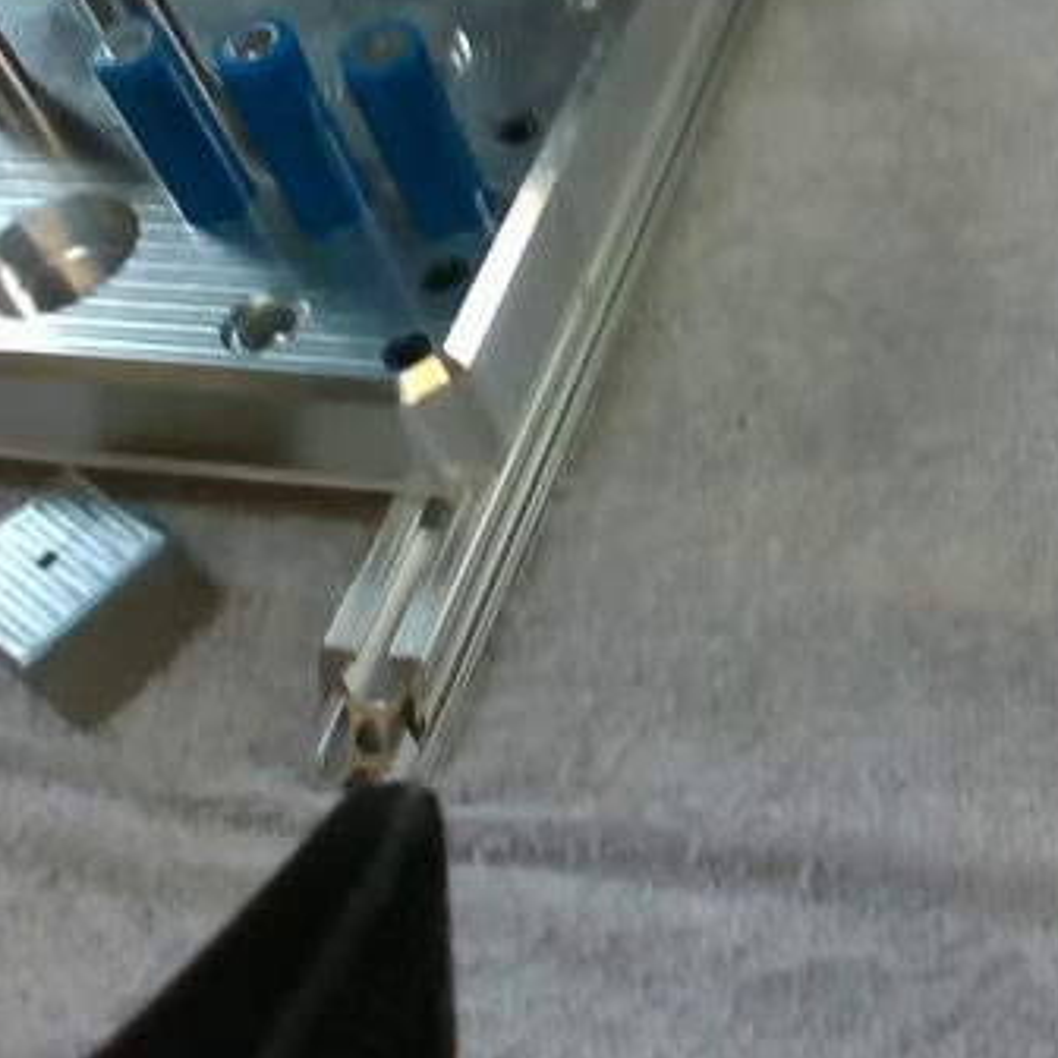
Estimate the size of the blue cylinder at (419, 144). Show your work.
Actual size ≈ 5.0 cm
Edges: (369, 25), (457, 234)
Size in the image = √((457 − 369)² + (234 − 25)²) = 227 px
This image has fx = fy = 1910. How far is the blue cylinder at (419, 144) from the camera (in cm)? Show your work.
Depth = focal length × actual size ÷ size in the image = 1910 × 5.0 ÷ 227 = 42.1 cm
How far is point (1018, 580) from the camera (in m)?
0.390
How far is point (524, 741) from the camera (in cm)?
39.3
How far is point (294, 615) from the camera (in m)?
0.430
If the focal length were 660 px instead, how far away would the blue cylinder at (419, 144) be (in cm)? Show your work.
Depth = focal length × actual size ÷ size in the image = 660 × 5.0 ÷ 227 = 14.5 cm
